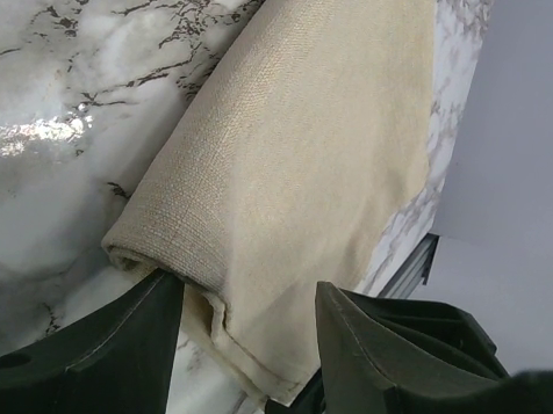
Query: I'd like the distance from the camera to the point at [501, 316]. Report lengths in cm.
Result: Somewhere near 71.9cm.
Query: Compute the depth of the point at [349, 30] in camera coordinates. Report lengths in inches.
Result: Its depth is about 8.9in.
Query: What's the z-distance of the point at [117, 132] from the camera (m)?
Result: I'd say 0.137m.
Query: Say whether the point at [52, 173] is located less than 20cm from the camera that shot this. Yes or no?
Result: Yes
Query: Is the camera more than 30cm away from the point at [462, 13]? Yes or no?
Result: Yes
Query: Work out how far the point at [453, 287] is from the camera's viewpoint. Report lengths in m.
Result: Its depth is about 0.741m.
